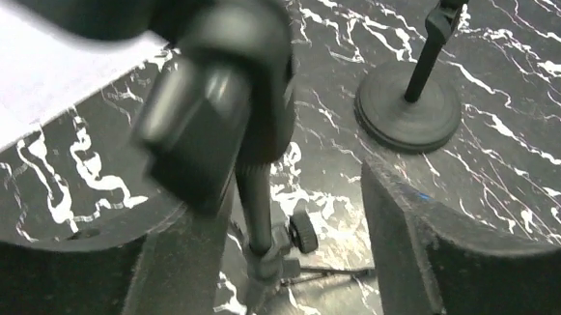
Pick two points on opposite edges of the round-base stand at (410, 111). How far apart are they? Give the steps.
Real size ≈ 11.1 cm
Opposite edges: (359, 86), (454, 133)
Size in pixels = √((454 - 359)² + (133 - 86)²) = 106 px
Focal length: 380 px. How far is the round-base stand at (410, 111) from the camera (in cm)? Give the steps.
Depth = focal length × real size / size in pixels = 380 × 11.1 / 106 = 39.8 cm
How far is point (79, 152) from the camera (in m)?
0.380
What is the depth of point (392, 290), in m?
0.102
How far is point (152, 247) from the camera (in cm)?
7.0
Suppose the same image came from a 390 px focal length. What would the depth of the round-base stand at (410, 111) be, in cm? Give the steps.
Depth = focal length × real size / size in pixels = 390 × 11.1 / 106 = 40.8 cm
